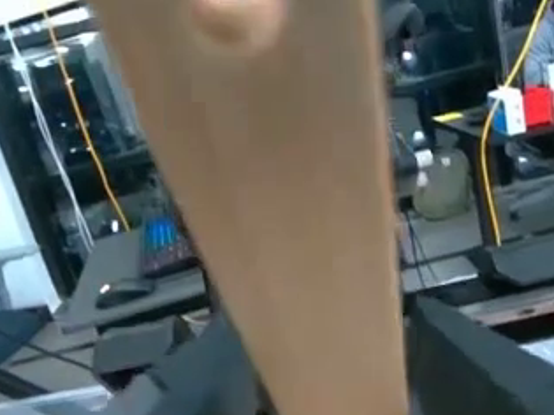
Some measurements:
[request] Tell me how far into the scene the surface at (553, 213) sits, measured from the camera. (Unit: meters) No need to be exact. Answer in JSON.
[reply] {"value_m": 3.2}
[request] is the surface at (104, 329) nearer to camera compared to the surface at (456, 127)
Answer in JSON.
[reply] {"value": true}
[request] Depth estimate for the surface at (481, 27), please. (Unit: meters) No need to be exact. Answer in JSON.
[reply] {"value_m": 3.5}
